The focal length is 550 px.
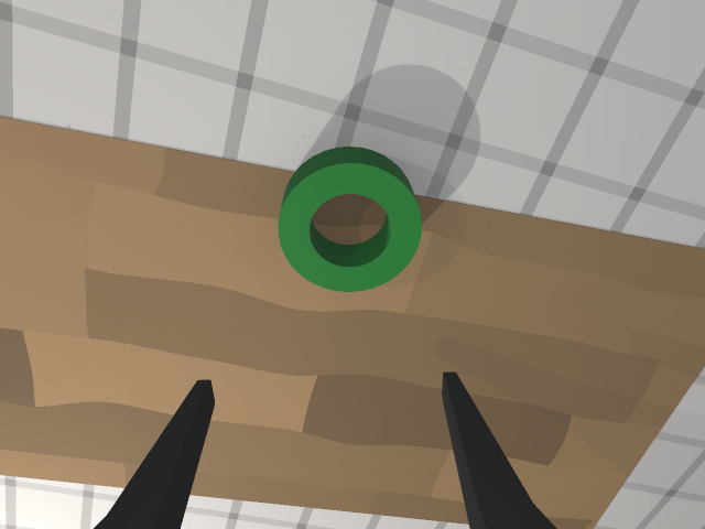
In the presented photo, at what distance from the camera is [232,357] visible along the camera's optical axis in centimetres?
27.0

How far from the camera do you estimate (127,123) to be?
0.211 m

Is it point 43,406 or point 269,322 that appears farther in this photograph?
point 43,406

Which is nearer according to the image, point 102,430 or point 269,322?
point 269,322

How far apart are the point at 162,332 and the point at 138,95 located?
11.0 cm

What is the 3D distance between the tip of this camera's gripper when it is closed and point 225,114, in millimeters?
110

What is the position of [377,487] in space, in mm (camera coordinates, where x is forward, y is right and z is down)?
(322, 14, 130)

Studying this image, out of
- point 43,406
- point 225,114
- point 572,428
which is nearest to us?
point 225,114

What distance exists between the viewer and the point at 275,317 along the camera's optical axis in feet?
0.848

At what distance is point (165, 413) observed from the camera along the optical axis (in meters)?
0.287

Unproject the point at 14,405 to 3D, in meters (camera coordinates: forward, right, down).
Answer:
(0.280, -0.171, 0.071)

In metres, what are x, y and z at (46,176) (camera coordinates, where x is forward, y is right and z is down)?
(0.220, -0.122, -0.035)

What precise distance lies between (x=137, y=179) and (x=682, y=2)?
0.214 metres

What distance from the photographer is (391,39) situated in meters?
0.199

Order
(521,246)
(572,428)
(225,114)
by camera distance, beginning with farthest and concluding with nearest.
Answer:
1. (572,428)
2. (521,246)
3. (225,114)

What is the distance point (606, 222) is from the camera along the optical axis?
24.0 cm

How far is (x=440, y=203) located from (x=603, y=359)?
125 millimetres

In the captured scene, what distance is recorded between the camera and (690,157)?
0.226 metres

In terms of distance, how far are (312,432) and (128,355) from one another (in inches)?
4.05

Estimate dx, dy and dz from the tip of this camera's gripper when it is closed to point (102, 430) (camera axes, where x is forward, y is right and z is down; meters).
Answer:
(0.116, -0.123, 0.048)

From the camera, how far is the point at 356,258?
0.753 ft

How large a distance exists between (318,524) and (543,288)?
0.201 metres

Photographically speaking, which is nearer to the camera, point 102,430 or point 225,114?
point 225,114

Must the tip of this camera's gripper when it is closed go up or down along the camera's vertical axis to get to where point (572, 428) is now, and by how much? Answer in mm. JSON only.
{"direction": "down", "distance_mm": 51}

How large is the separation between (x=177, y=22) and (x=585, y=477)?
1.038ft

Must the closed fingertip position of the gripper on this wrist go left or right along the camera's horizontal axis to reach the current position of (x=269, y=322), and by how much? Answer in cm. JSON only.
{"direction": "left", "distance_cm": 3.1}

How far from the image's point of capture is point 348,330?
0.264 metres
